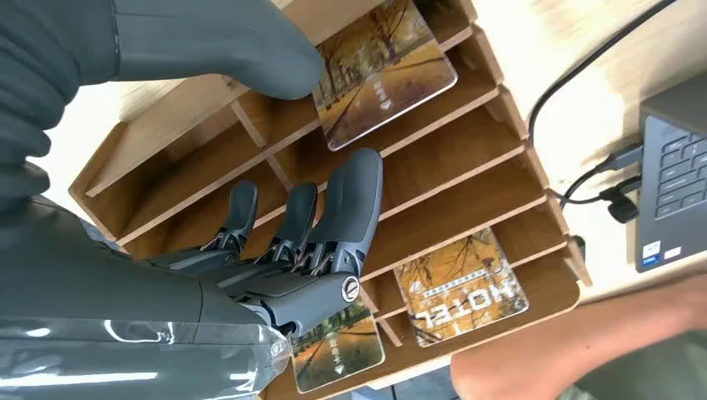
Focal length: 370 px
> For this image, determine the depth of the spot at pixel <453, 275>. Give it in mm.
192 mm
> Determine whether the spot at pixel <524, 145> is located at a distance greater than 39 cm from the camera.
no
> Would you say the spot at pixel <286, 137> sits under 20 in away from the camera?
yes
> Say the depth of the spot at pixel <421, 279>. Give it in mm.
199 mm
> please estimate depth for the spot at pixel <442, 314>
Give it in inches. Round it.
7 in
